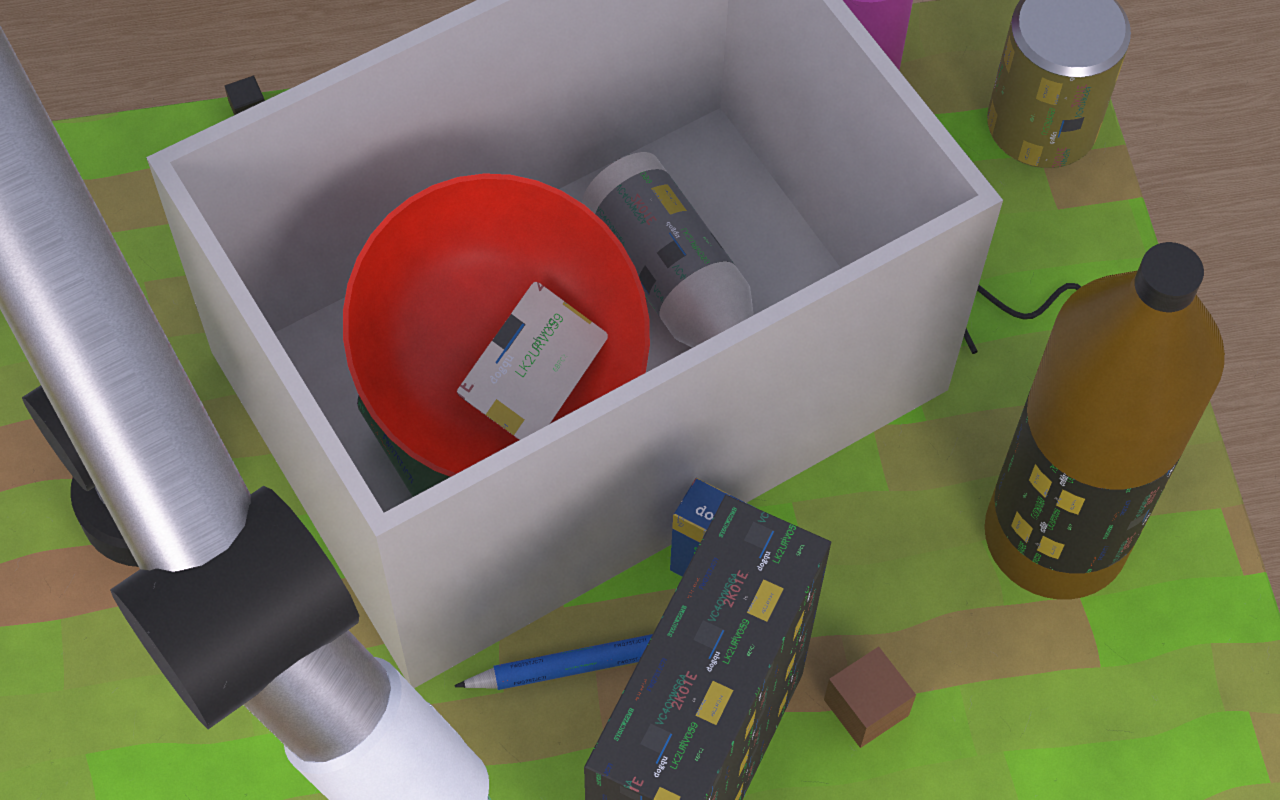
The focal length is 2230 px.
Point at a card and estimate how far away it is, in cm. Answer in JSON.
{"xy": [532, 363], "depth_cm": 127.8}
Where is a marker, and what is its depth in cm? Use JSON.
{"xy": [560, 664], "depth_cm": 128.8}
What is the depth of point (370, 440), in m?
1.365
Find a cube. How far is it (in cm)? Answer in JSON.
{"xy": [243, 94], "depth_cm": 146.0}
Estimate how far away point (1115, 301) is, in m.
1.100
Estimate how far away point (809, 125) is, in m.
1.358
